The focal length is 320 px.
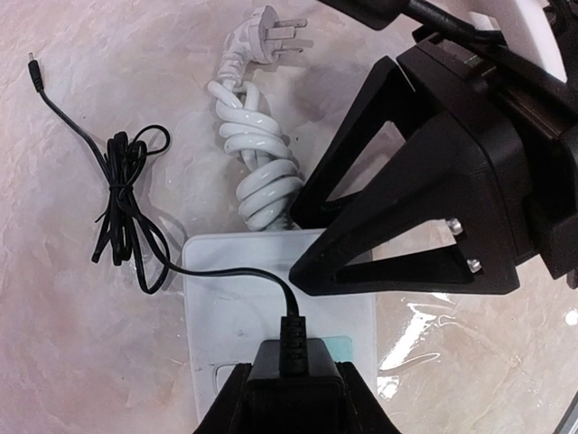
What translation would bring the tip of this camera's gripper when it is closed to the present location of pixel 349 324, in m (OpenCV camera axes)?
(0.023, -0.008, 0.028)

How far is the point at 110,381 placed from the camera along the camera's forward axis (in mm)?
141

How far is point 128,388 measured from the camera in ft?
0.46

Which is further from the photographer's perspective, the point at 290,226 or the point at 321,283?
the point at 290,226

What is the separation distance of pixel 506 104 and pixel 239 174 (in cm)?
12.5

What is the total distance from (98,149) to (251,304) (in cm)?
12.6

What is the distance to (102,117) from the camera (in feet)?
0.53

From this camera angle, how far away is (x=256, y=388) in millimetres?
68

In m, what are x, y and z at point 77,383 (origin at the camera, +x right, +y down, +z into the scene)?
(-0.124, 0.097, 0.139)

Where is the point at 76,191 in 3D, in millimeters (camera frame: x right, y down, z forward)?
(-123, -15, 155)

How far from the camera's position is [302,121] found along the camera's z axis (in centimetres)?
16.4

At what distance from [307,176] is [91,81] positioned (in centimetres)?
15.2

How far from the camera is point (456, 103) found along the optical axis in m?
0.06

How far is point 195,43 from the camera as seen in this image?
170 millimetres

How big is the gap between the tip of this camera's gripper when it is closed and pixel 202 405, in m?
0.05

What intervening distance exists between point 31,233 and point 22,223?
0.01m

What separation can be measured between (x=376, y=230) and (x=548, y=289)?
16.8 cm

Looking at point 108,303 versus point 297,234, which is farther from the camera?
point 108,303

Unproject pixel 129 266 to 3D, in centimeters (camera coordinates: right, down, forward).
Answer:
(-8.3, 2.5, 15.1)

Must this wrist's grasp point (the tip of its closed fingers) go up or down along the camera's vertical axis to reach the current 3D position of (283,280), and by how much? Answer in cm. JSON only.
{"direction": "up", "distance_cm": 2.6}

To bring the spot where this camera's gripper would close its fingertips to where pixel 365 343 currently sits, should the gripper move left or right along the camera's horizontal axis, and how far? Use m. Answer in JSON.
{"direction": "right", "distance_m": 0.029}

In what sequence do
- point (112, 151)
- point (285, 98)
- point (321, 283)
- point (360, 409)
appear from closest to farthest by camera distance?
point (360, 409)
point (321, 283)
point (112, 151)
point (285, 98)

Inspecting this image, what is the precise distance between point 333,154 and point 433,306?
0.323 ft

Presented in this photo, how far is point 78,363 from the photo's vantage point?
5.57 inches

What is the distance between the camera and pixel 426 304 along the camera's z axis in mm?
153

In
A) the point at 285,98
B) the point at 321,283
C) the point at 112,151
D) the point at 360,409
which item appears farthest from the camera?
the point at 285,98
